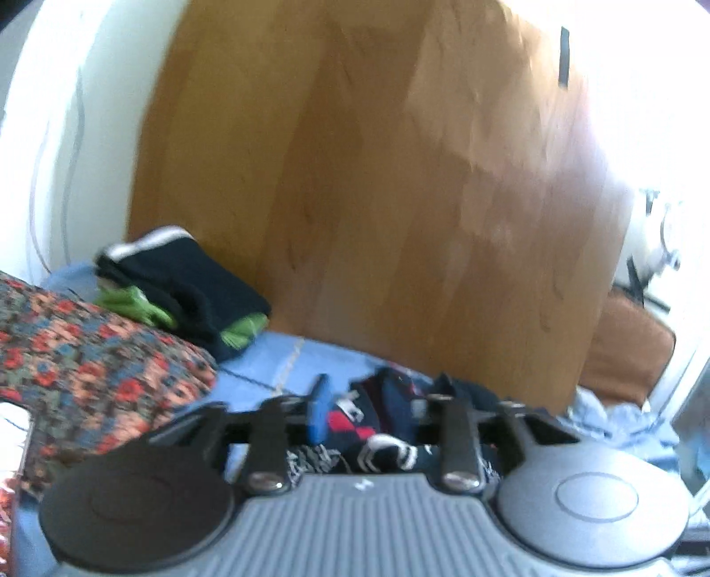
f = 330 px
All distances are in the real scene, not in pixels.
1. Q: distance between the point at [482, 65] and the point at [492, 365]?
18.2 inches.
2. Which has the lower depth value, the point at [541, 316] or the point at [196, 133]?
The point at [196, 133].
3. Are the camera and the point at [492, 365] less than 30 inches apart? Write 1 for yes and 0 for no.
1
